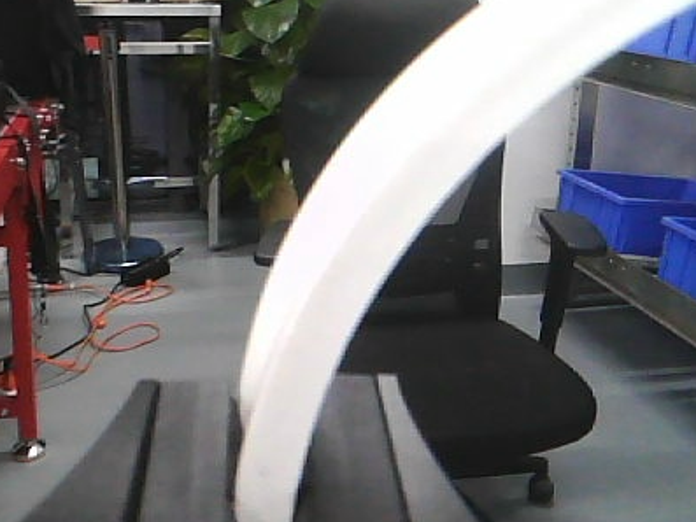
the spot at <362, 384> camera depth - 11 centimetres
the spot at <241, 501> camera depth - 9 centimetres
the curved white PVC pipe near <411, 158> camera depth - 8 centimetres
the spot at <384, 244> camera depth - 8 centimetres
